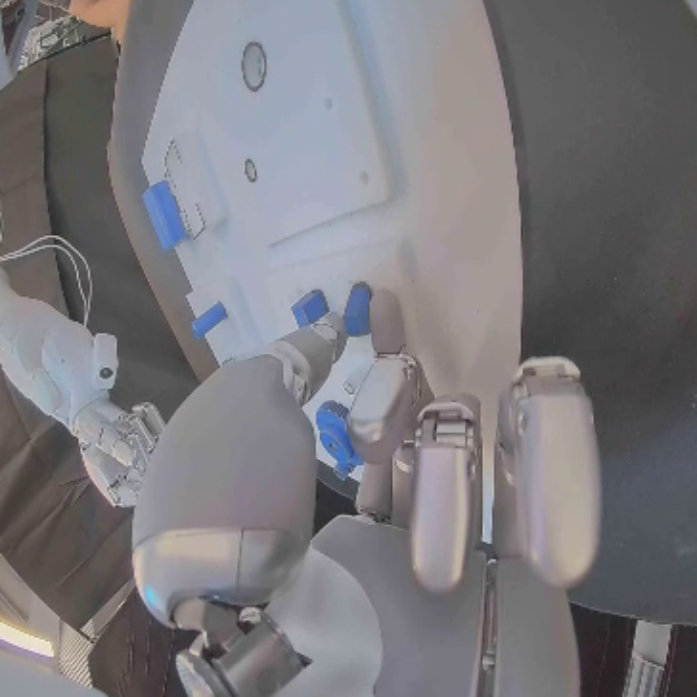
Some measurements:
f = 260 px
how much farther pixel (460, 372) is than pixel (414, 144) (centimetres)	3.8
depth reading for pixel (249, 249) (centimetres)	19.5
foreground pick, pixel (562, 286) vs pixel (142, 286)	pixel (562, 286)
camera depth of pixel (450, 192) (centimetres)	9.4
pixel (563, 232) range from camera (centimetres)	7.8
